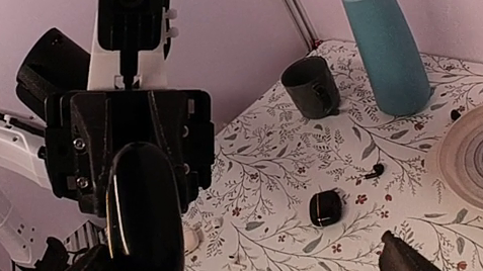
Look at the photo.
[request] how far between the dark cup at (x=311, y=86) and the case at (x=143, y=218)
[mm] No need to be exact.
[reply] 508
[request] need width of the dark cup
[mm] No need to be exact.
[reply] 83
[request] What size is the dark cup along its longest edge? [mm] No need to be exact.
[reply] 117
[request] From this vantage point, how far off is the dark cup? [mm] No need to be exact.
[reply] 581
